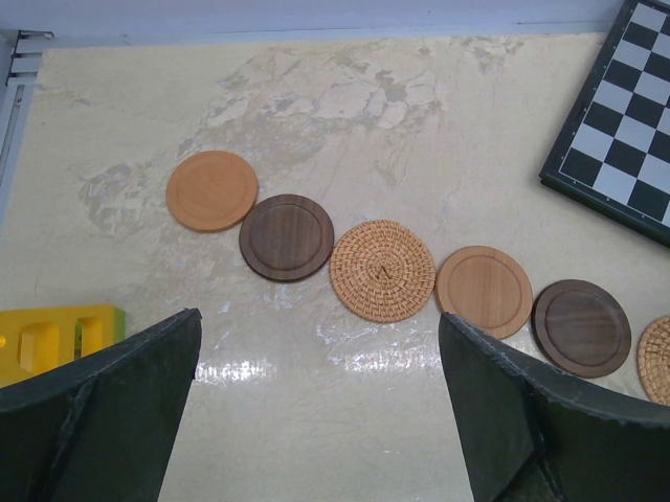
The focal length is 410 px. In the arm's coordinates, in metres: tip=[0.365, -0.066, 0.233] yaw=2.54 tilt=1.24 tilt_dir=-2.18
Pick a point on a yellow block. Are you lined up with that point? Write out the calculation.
Yellow block: pixel (52, 340)
Where the gripper would land if lowered straight down: (326, 380)
Gap right in the image ≈ -0.175 m
Gap up in the image ≈ 0.015 m
Image right, in the arm's axes = (cos(yaw), sin(yaw)) = (cos(2.54), sin(2.54)) = (-0.824, 0.566)
Image up, in the arm's axes = (-sin(yaw), cos(yaw)) = (-0.566, -0.824)
Move = gap right × image right + gap up × image up = -0.175 × (-0.824, 0.566) + 0.015 × (-0.566, -0.824) = (0.136, -0.111) m
New position = tip + move = (0.365, -0.066) + (0.136, -0.111) = (0.501, -0.177) m
Distance to move = √(0.136² + (-0.111)²) = 0.176 m
Lined up (within 0.02 m)? 0.176 ≥ 0.02, so no
